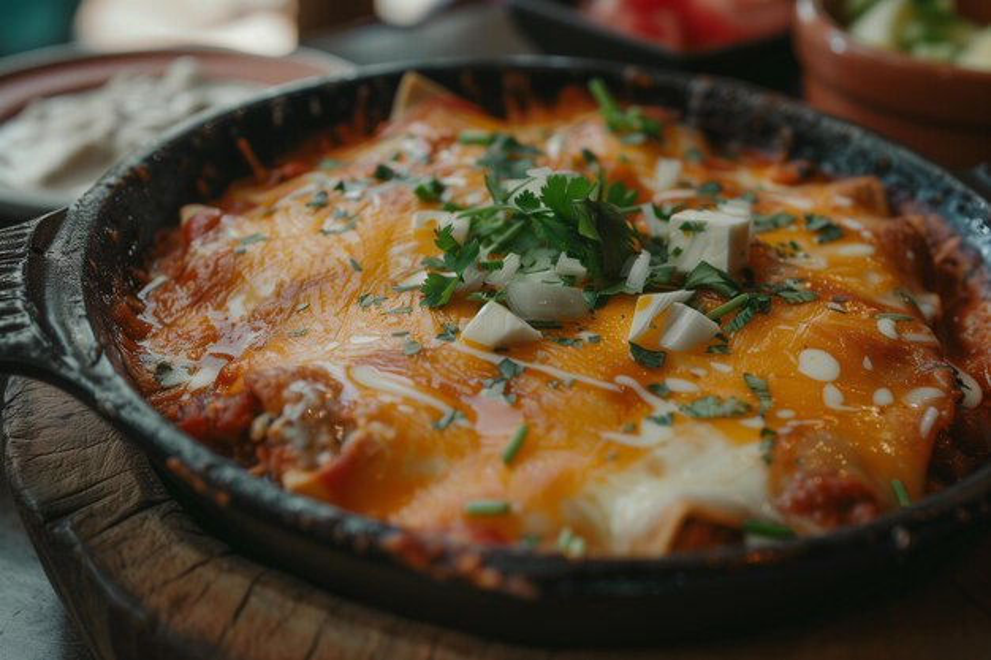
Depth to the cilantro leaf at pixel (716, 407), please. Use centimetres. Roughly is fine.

38 centimeters

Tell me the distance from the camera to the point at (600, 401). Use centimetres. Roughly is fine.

39 centimeters

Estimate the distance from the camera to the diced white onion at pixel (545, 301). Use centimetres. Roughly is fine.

41 centimeters

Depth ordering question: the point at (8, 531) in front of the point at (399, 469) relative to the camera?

no

